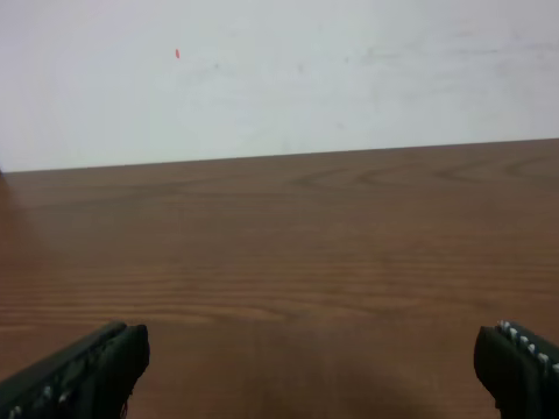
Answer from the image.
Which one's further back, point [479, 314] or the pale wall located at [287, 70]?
The pale wall located at [287, 70]
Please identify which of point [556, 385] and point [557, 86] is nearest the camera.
Point [556, 385]
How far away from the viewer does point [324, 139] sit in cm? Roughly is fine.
Around 59 cm
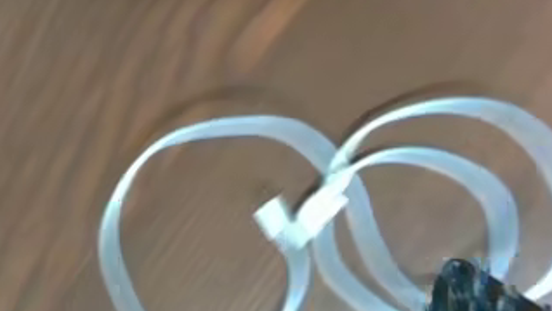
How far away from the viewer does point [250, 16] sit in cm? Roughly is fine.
Around 31 cm
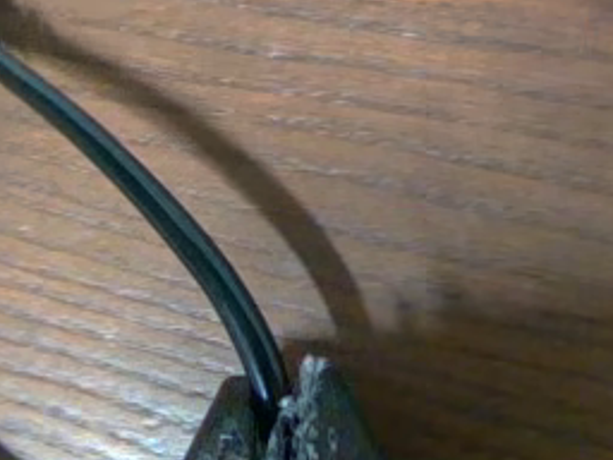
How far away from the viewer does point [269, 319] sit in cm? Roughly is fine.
Around 10 cm
